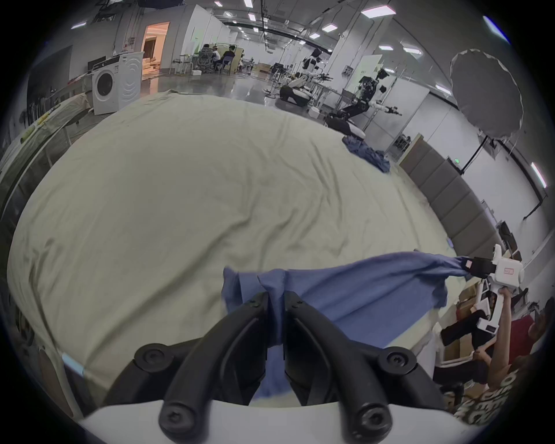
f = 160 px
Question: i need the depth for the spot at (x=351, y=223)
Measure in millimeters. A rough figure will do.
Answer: approx. 360 millimetres

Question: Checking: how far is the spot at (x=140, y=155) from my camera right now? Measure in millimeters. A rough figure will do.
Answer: approx. 271 millimetres

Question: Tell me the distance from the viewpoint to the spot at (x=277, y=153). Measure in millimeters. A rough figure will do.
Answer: approx. 440 millimetres

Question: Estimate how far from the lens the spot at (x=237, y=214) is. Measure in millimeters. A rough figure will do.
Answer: approx. 264 millimetres

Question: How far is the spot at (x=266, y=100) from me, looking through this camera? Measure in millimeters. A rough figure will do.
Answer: approx. 2856 millimetres

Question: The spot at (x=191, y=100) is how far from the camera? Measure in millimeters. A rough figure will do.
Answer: approx. 575 millimetres

